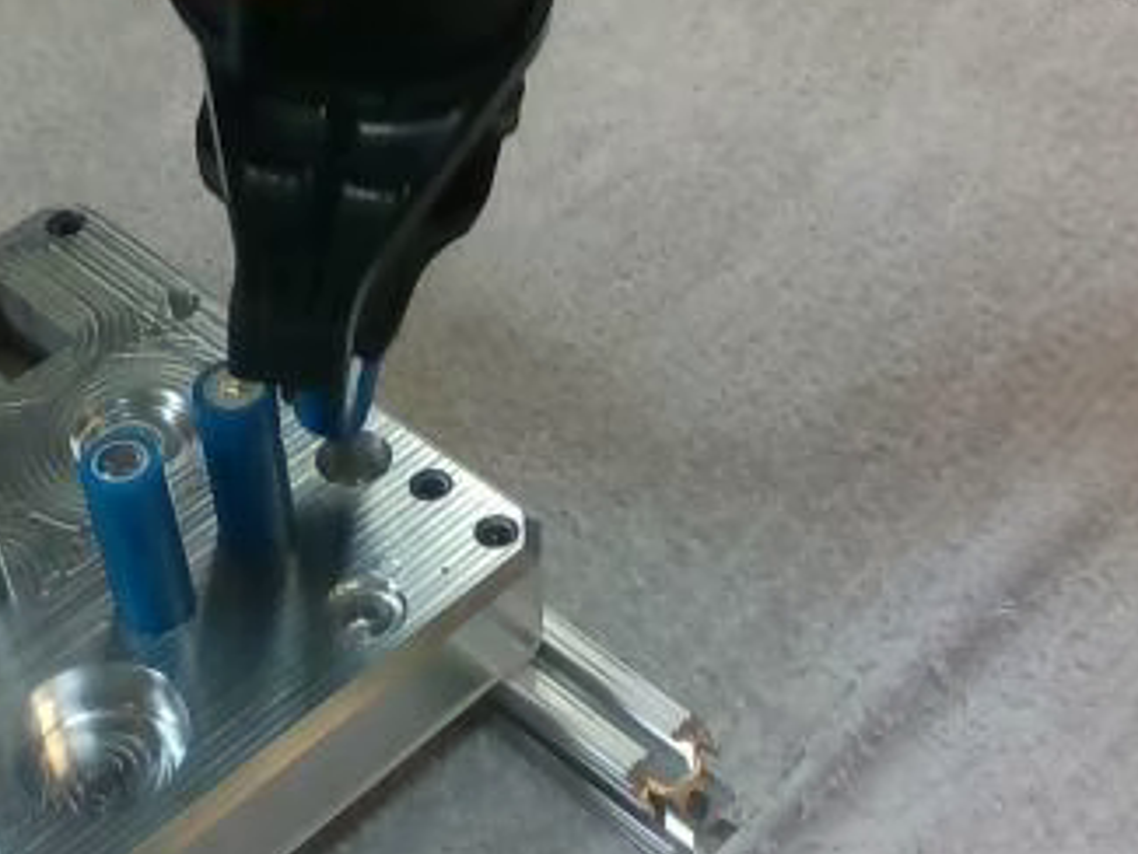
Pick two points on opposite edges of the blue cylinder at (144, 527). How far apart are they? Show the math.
Actual size ≈ 1.8 cm
Opposite edges: (95, 539), (176, 520)
Size in the image = sqrt((176 - 95)^2 + (539 - 520)^2) = 83 px
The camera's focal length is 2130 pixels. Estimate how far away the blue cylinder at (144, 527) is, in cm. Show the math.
Depth = focal length * actual size / size in the image = 2130 * 1.8 / 83 = 46.2 cm
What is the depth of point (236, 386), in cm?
45.4
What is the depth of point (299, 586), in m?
0.477
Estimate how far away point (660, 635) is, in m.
0.531
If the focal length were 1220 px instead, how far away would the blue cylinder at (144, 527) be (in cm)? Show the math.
Depth = focal length * actual size / size in the image = 1220 * 1.8 / 83 = 26.5 cm
